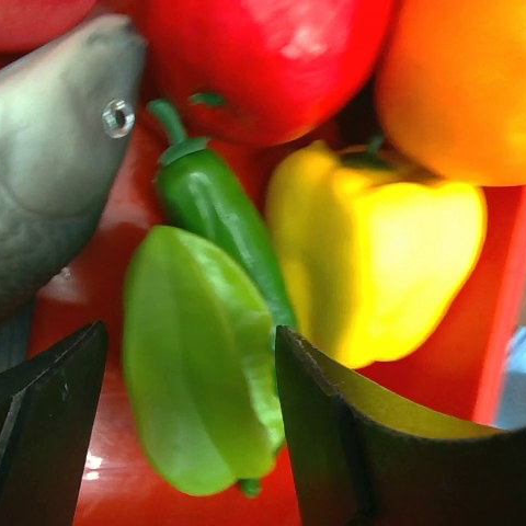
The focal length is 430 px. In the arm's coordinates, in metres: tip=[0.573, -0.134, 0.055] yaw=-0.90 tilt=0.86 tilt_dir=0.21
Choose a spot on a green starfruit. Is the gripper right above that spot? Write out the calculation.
Green starfruit: at (201, 374)
Going straight down, the gripper lands at: (189, 337)
Offset right in the picture ≈ -0.005 m (as if seen from straight overhead; perspective puts the point's pixel right of the landing spot)
Offset up in the picture ≈ -0.006 m
Picture right, in the arm's axes = (cos(yaw), sin(yaw)) = (cos(-0.90), sin(-0.90)) = (0.622, -0.783)
Picture up, in the arm's axes = (-sin(yaw), cos(yaw)) = (0.783, 0.622)
Move = offset right × picture right + offset up × picture up = -0.005 × (0.622, -0.783) + (-0.006) × (0.783, 0.622) = (-0.008, 0.000) m
New position = tip + move = (0.573, -0.134) + (-0.008, 0.000) = (0.565, -0.134) m
Distance to move = √((-0.008)² + 0.000²) = 0.008 m
Lined up (within 0.02 m)? 0.008 < 0.02, so yes
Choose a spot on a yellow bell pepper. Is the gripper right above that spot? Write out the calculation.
Yellow bell pepper: at (381, 264)
Going straight down, the gripper lands at: (189, 337)
Offset right in the picture ≈ 0.059 m
Offset up in the picture ≈ 0.026 m
Picture right, in the arm's axes = (cos(yaw), sin(yaw)) = (cos(-0.90), sin(-0.90)) = (0.622, -0.783)
Picture up, in the arm's axes = (-sin(yaw), cos(yaw)) = (0.783, 0.622)
Move = offset right × picture right + offset up × picture up = 0.059 × (0.622, -0.783) + 0.026 × (0.783, 0.622) = (0.057, -0.030) m
New position = tip + move = (0.573, -0.134) + (0.057, -0.030) = (0.630, -0.164) m
Distance to move = √(0.057² + (-0.030)²) = 0.064 m
Lined up (within 0.02 m)? 0.064 ≥ 0.02, so no
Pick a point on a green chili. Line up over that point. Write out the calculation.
Green chili: at (217, 209)
Going straight down, the gripper lands at: (189, 337)
Offset right in the picture ≈ 0.010 m
Offset up in the picture ≈ 0.045 m
Picture right, in the arm's axes = (cos(yaw), sin(yaw)) = (cos(-0.90), sin(-0.90)) = (0.622, -0.783)
Picture up, in the arm's axes = (-sin(yaw), cos(yaw)) = (0.783, 0.622)
Move = offset right × picture right + offset up × picture up = 0.010 × (0.622, -0.783) + 0.045 × (0.783, 0.622) = (0.041, 0.020) m
New position = tip + move = (0.573, -0.134) + (0.041, 0.020) = (0.614, -0.114) m
Distance to move = √(0.041² + 0.020²) = 0.046 m
Lined up before moving (within 0.02 m)? 0.046 ≥ 0.02, so no
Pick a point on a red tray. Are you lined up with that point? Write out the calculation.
Red tray: at (502, 318)
Going straight down, the gripper lands at: (189, 337)
Offset right in the picture ≈ 0.113 m
Offset up in the picture ≈ 0.004 m
Picture right, in the arm's axes = (cos(yaw), sin(yaw)) = (cos(-0.90), sin(-0.90)) = (0.622, -0.783)
Picture up, in the arm's axes = (-sin(yaw), cos(yaw)) = (0.783, 0.622)
Move = offset right × picture right + offset up × picture up = 0.113 × (0.622, -0.783) + 0.004 × (0.783, 0.622) = (0.073, -0.086) m
New position = tip + move = (0.573, -0.134) + (0.073, -0.086) = (0.646, -0.220) m
Distance to move = √(0.073² + (-0.086)²) = 0.113 m
Lined up (within 0.02 m)? 0.113 ≥ 0.02, so no
